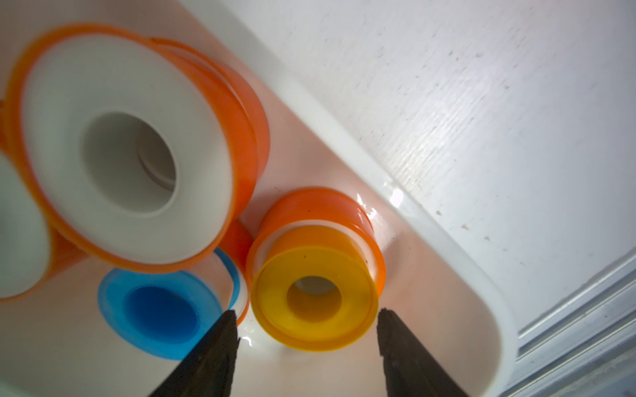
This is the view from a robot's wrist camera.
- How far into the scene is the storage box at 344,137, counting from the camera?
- 5.1 cm
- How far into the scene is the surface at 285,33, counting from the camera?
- 10.1 cm
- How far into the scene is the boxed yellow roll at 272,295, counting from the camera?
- 10.2 cm
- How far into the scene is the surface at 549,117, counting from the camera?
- 10.8 cm
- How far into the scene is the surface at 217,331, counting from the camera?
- 8.1 cm
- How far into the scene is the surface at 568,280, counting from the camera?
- 14.0 cm
